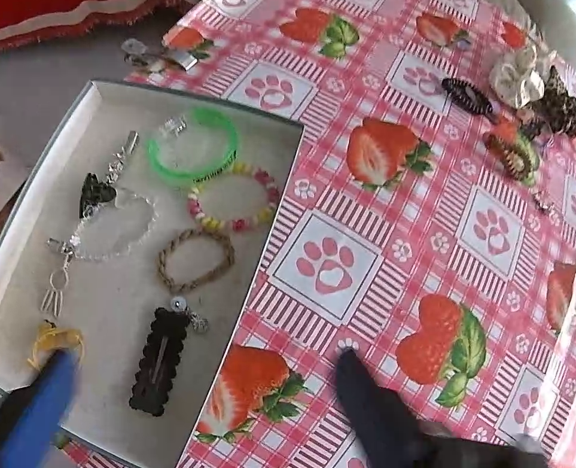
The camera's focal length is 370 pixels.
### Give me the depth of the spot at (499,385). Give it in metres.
That's 0.276 metres.

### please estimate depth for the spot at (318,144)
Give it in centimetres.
Roughly 33.1 centimetres.

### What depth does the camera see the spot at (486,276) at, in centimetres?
Roughly 30.6 centimetres.

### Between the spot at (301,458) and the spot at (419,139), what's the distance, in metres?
Roughly 0.303 metres.

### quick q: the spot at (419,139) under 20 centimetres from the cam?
Nope

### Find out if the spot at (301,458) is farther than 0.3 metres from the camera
Nope

